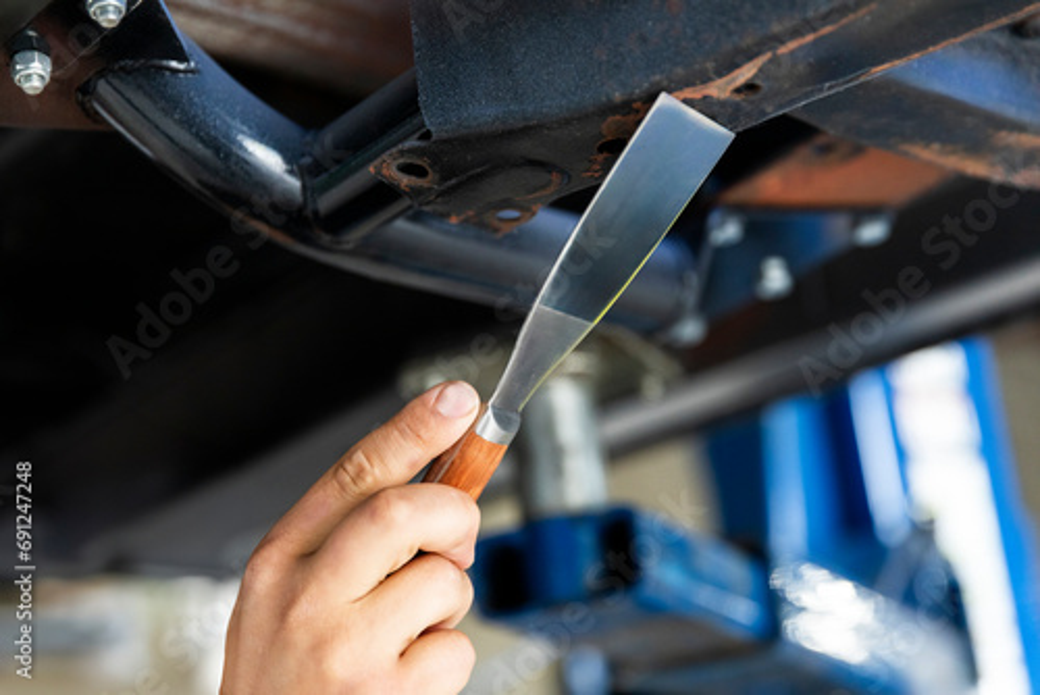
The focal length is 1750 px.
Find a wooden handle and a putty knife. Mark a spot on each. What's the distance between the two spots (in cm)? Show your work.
Wooden handle: pixel (466, 462), depth ≈ 60.7 cm
Putty knife: pixel (591, 273), depth ≈ 58.4 cm
Offset across the image ≈ 7.7 cm
Depth offset = 60.7 - 58.4 = 2.3 cm
Straight-line distance = √(offset across the image² + depth offset²) = √(7.7² + 2.3²) = 8.0 cm
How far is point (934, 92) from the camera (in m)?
0.620
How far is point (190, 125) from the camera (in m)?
0.633
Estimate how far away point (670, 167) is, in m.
0.568
